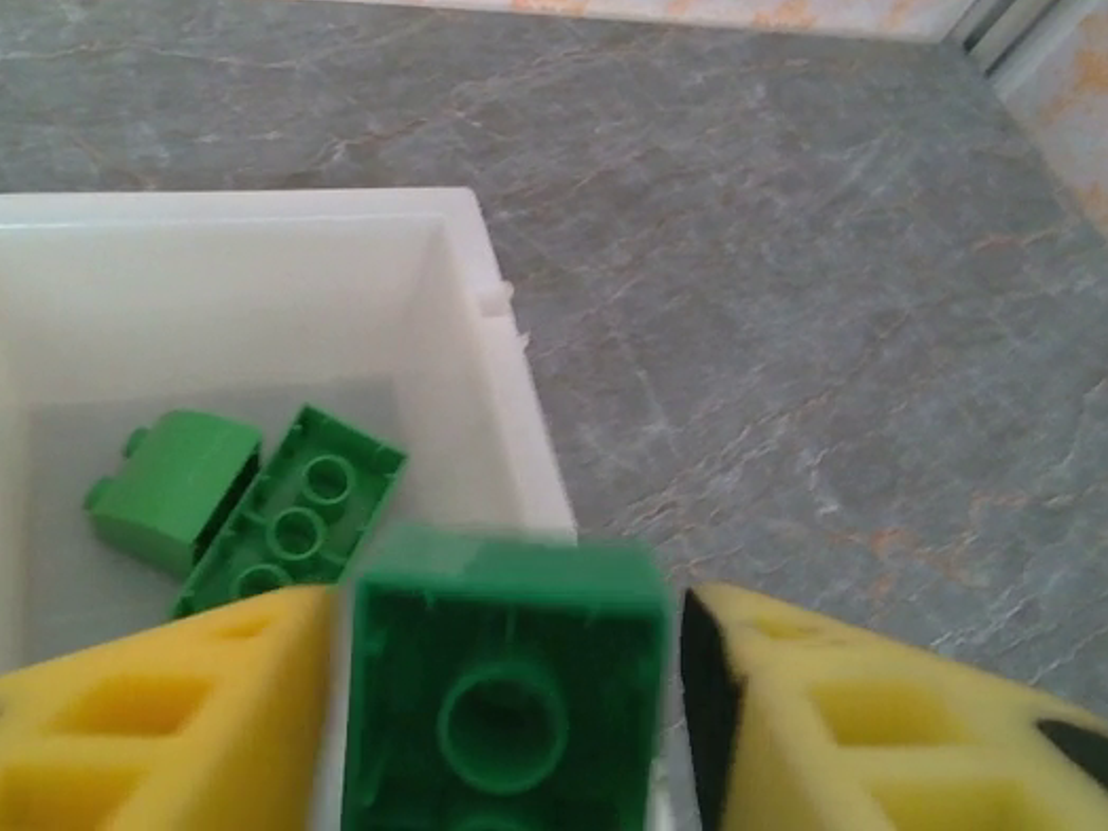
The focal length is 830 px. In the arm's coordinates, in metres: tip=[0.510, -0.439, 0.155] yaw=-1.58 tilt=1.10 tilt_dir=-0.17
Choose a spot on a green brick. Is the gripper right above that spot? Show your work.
Green brick: pixel (500, 629)
Spot straight below the gripper: (499, 633)
Error right in the image ≈ -0.004 m
Error up in the image ≈ -0.004 m
Image right, in the arm's axes = (cos(yaw), sin(yaw)) = (cos(-1.58), sin(-1.58)) = (-0.009, -1.000)
Image up, in the arm's axes = (-sin(yaw), cos(yaw)) = (1.000, -0.009)
Move = error right × image right + error up × image up = -0.004 × (-0.009, -1.000) + (-0.004) × (1.000, -0.009) = (-0.004, 0.004) m
New position = tip + move = (0.510, -0.439) + (-0.004, 0.004) = (0.506, -0.435) m
Length of the move = √((-0.004)² + 0.004²) = 0.006 m
Lined up (within 0.02 m)? 0.006 < 0.02, so yes
